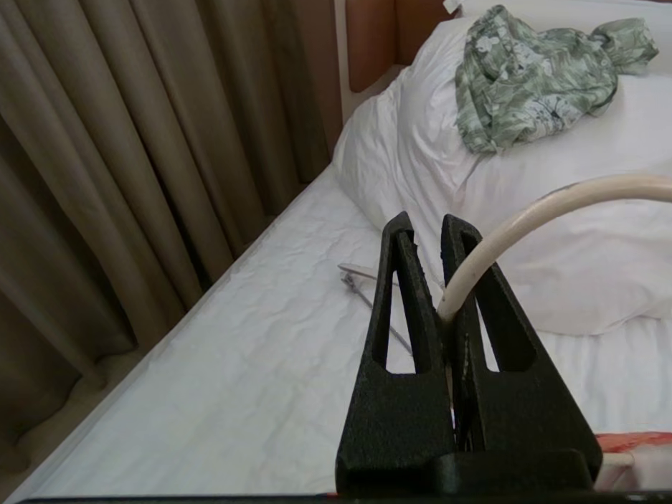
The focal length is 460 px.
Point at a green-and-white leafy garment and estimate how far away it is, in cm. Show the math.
Pixel: (539, 74)
Edges: (455, 93), (647, 29)
Size in the image = √((647 - 455)² + (93 - 29)²) = 202 px
Physical size ≈ 43.4 cm
Depth = focal length × physical size / size in the image = 460 × 43.4 / 202 = 98.8 cm
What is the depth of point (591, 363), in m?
0.909
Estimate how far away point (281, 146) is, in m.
2.031
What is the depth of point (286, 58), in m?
1.939
